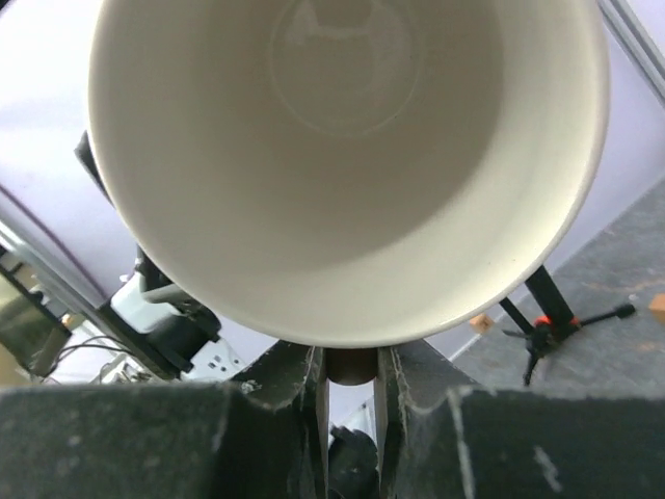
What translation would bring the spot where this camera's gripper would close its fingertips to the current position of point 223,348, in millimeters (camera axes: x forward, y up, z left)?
(408, -104, 139)

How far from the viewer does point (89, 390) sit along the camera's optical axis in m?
0.04

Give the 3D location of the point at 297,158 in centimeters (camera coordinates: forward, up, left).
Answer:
(12.6, 2.5, 0.9)

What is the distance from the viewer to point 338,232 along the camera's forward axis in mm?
114

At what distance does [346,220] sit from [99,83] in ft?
0.21

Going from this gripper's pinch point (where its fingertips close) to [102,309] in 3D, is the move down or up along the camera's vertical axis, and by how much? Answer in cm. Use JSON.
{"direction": "down", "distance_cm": 4.9}

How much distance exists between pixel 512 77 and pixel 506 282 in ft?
0.15

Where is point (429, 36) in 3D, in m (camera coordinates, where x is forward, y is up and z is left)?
(0.117, 0.056, -0.026)

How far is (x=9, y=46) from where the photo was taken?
0.76 m

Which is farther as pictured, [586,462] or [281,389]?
[281,389]

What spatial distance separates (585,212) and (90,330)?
0.92m

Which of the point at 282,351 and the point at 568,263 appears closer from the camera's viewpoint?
the point at 282,351

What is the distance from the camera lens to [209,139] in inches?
4.10

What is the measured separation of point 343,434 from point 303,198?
522mm

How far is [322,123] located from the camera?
0.13 meters

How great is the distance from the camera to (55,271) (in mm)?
801

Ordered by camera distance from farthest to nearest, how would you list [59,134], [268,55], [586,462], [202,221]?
1. [59,134]
2. [268,55]
3. [202,221]
4. [586,462]

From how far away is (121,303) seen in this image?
0.49 metres

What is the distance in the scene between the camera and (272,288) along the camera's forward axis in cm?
9.6

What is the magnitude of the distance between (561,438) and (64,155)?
0.91 meters

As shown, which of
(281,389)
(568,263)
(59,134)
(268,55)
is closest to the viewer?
(281,389)

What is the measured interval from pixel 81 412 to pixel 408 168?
0.10 meters

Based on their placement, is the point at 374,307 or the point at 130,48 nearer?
the point at 130,48

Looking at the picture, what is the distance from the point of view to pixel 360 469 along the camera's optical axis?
538mm

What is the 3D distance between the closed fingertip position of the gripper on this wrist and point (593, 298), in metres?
0.60

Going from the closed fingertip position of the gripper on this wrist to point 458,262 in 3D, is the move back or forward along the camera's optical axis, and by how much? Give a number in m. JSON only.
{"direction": "back", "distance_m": 0.050}

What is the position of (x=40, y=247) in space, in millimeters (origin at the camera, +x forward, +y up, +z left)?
(812, 2, 509)
